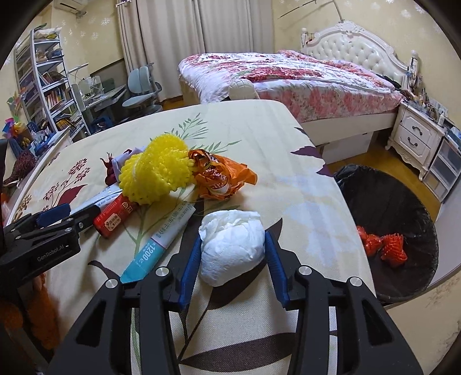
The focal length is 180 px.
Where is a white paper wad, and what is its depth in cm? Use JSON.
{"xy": [232, 247], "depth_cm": 10.2}
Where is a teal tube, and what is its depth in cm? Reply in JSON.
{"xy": [158, 248], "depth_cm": 12.7}
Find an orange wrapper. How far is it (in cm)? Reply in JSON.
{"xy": [220, 177], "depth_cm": 13.6}
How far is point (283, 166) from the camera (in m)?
0.197
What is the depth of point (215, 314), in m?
0.100
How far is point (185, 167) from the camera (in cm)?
13.2
